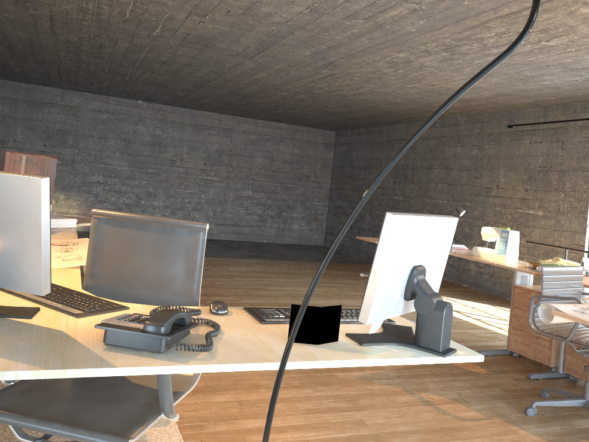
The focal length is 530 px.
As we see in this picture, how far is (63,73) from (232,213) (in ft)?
14.6

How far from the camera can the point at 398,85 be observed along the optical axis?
20.5 feet

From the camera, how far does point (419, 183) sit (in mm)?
8880

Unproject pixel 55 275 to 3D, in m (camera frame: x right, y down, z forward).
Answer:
(-0.91, 0.20, 2.03)

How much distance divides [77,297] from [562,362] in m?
3.53

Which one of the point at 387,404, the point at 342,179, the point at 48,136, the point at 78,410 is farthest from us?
the point at 342,179

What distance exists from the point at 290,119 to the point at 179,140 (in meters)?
2.28

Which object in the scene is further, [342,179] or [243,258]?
[342,179]

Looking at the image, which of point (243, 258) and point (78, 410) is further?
point (243, 258)

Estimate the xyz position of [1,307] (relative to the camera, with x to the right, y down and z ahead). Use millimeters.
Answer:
(-820, 241, 1504)

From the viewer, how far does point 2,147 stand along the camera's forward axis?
931cm

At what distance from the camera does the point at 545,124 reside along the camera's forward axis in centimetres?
657

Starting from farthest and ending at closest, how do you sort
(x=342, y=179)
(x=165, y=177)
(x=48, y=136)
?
1. (x=342, y=179)
2. (x=165, y=177)
3. (x=48, y=136)

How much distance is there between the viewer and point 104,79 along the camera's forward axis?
805 centimetres

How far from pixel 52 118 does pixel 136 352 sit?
949 centimetres

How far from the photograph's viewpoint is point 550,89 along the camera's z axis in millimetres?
5636

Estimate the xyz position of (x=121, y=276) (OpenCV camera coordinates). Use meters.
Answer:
(-0.60, 0.19, 1.87)

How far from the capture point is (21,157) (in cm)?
384

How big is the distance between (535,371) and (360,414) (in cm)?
181

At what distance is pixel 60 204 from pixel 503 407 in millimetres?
8710

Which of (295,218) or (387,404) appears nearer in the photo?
(387,404)

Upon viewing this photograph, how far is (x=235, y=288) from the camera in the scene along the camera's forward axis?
19.2 ft

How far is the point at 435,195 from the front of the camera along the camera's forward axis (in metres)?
8.47
